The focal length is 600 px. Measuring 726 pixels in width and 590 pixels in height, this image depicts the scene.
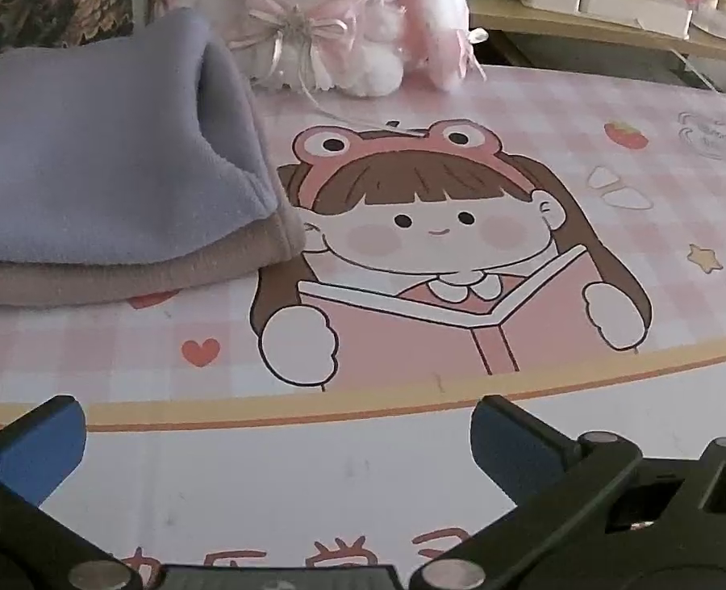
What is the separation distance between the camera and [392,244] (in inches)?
12.41

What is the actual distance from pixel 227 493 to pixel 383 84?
0.307 metres

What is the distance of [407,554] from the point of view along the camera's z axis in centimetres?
20.1

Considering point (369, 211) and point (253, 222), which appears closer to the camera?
point (253, 222)

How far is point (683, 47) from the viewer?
1.675ft

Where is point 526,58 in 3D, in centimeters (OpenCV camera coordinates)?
(17.3, -23.6, 56.7)

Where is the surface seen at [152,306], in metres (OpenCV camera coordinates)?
(-0.098, 0.006, 0.270)

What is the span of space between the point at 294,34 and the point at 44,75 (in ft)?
0.559

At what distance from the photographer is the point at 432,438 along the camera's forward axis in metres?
0.236

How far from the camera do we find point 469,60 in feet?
1.351

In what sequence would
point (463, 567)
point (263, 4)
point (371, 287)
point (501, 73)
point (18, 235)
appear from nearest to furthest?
point (463, 567) → point (18, 235) → point (371, 287) → point (263, 4) → point (501, 73)

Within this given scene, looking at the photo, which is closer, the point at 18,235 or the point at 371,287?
the point at 18,235

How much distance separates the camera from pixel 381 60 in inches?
15.79

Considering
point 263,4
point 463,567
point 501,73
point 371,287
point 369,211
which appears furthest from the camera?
point 501,73

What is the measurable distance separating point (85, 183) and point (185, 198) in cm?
5.5

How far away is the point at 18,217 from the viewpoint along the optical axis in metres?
0.234

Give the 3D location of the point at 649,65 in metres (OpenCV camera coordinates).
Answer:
(0.310, -0.232, 0.551)

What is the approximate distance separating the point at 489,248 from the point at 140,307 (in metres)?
0.182

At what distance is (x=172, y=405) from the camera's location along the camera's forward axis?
0.767 ft

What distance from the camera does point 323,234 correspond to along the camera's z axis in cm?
31.6

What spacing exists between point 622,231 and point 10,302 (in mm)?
339

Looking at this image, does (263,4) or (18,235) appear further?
(263,4)

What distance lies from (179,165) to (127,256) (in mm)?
47
